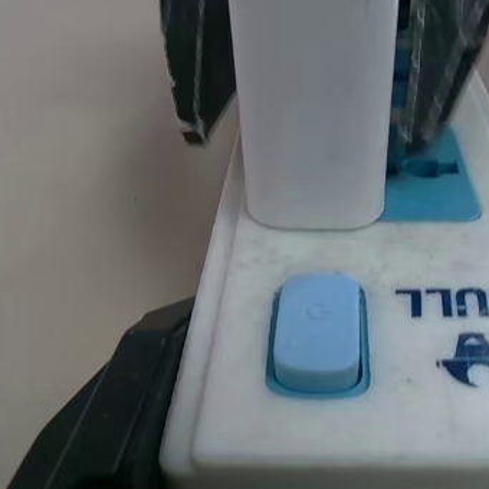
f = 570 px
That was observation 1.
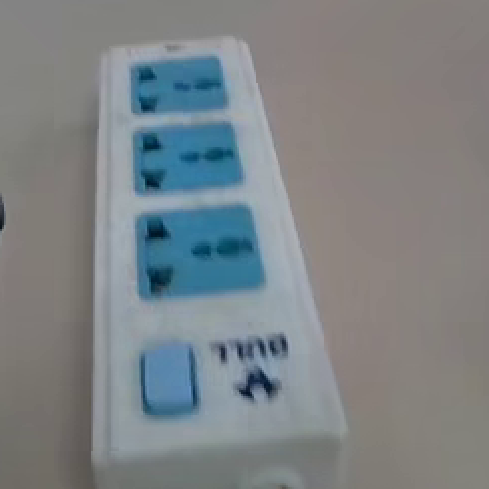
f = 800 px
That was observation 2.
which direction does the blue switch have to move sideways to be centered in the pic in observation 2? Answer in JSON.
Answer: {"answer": "right"}
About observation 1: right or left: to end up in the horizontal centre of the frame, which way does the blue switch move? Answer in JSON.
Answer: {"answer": "left"}
